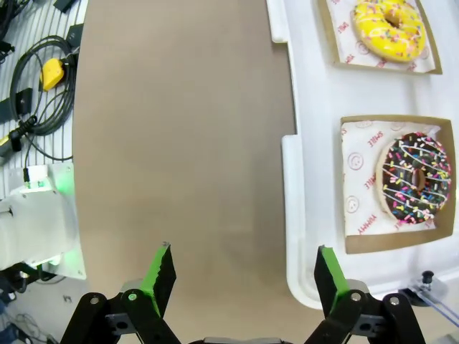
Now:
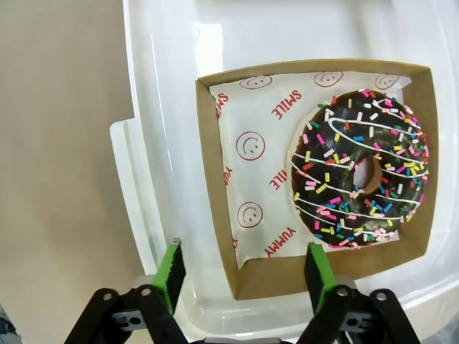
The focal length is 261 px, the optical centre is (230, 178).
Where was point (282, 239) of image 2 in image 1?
[368, 222]
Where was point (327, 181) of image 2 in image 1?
[401, 177]
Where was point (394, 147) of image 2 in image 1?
[432, 163]
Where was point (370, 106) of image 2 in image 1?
[420, 140]
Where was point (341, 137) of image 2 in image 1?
[407, 154]
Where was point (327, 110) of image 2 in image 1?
[400, 141]
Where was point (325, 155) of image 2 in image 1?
[400, 163]
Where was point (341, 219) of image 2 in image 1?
[407, 200]
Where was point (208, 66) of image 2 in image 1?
[335, 112]
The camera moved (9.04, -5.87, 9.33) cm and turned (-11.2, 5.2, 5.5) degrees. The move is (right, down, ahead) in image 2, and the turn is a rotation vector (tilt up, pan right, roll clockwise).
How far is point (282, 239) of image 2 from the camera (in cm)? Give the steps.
In image 1: (368, 222)
Lens distortion: too large to triangulate
Depth by eye ≈ 17.2 cm
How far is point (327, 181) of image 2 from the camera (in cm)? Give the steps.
In image 1: (401, 177)
Lens distortion: too large to triangulate
Depth by eye ≈ 12.4 cm
